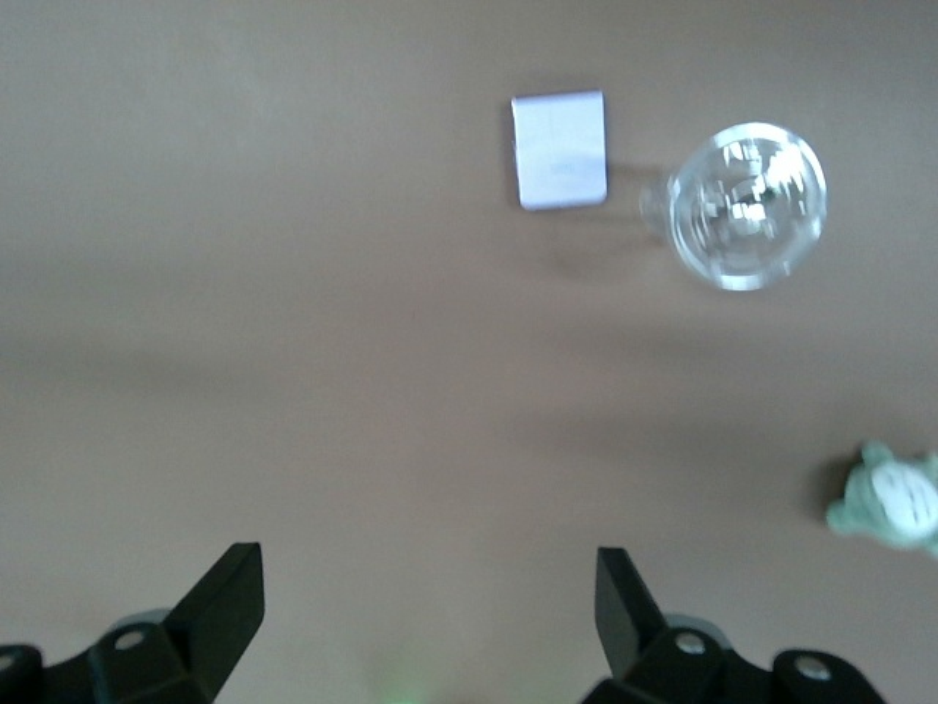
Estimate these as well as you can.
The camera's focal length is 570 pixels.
Operator: Scanning this photo from top to bottom, which of the phone or the pale green plush do you reach last?
a: the phone
b: the pale green plush
Robot: b
Operator: After releasing the phone, which way in the camera image should the wrist move to get to the pale green plush, right or left?
a: left
b: right
Robot: b
Operator: Measuring x from the photo's centre, increasing to the right, is the pale green plush's horizontal error positive or negative?
a: positive
b: negative
Robot: a
